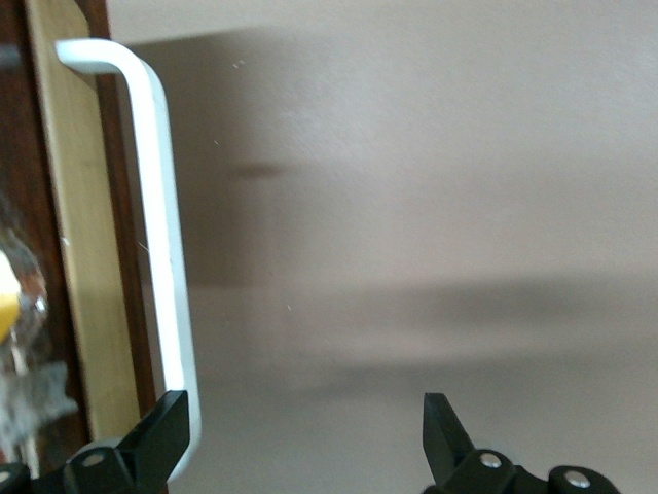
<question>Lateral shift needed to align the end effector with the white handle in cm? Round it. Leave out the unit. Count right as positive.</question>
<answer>-7</answer>
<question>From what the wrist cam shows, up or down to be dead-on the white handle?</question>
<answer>up</answer>
